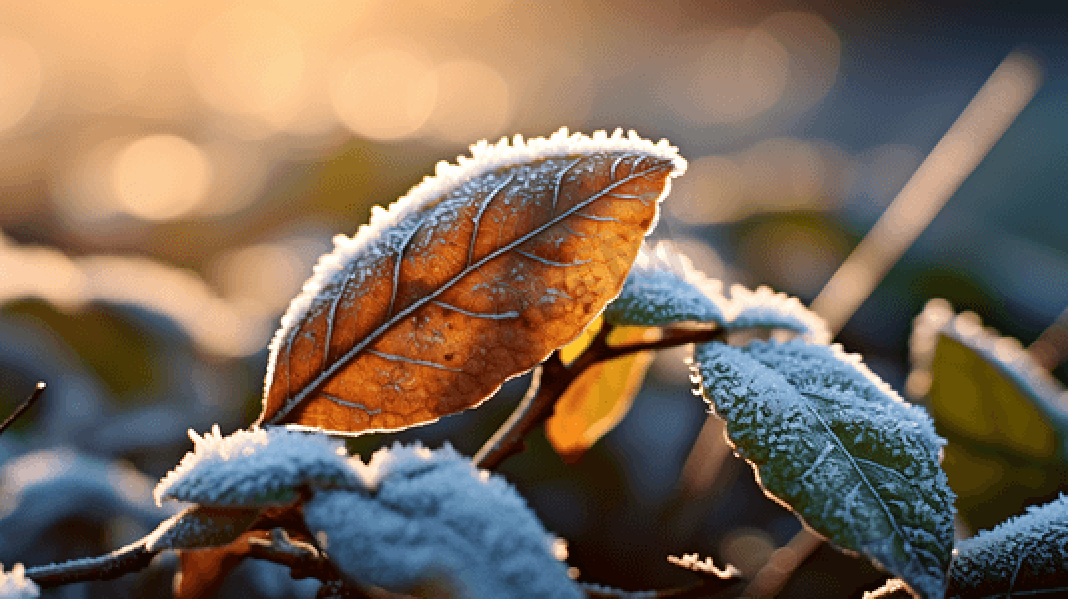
**how far away is the leaf midrib near (430, 296) from the camera in this shot
(in m) No need to be exact.**
0.08

**how far away is the stem near (563, 380) from the camera in this shot
(in m) No need to be exact.**
0.10

**In the real world, how long is the leaf midrib near (430, 296) in m? No need to be exact.**
0.05

